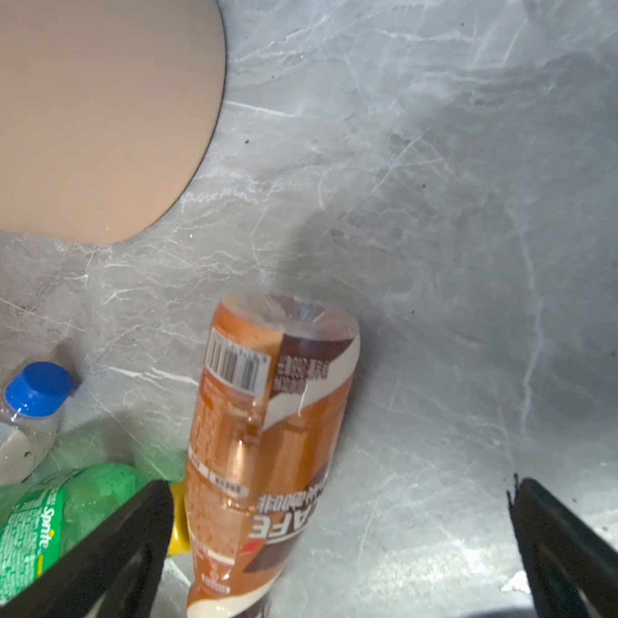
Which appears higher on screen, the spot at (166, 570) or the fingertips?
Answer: The fingertips.
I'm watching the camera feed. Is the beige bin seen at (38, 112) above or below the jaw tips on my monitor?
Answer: Above.
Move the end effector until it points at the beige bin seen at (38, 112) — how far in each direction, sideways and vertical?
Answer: Left by 11.9 cm, then up by 8.7 cm.
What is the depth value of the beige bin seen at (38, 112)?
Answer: 13.9 cm.
